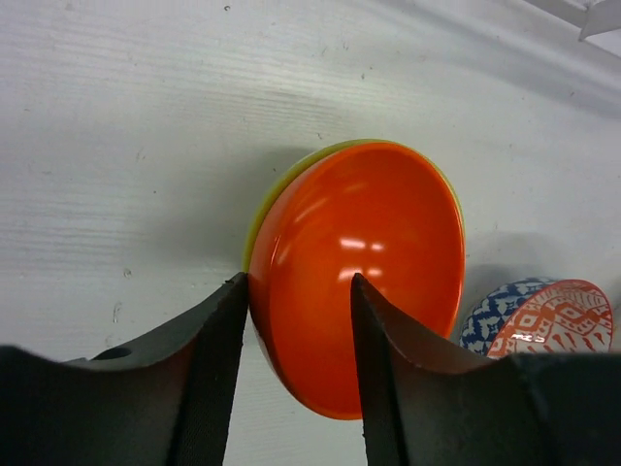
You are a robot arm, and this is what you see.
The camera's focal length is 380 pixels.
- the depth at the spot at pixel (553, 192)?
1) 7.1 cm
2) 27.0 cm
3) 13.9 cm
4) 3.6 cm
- 2)
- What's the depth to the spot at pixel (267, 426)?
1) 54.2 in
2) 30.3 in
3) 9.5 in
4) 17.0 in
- 3)
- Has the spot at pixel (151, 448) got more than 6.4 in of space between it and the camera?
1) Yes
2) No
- 2)
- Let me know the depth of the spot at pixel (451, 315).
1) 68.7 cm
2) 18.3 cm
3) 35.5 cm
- 2)
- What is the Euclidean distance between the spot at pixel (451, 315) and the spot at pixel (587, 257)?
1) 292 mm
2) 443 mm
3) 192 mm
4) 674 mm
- 3)
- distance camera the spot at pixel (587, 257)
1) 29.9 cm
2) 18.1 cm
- 1)
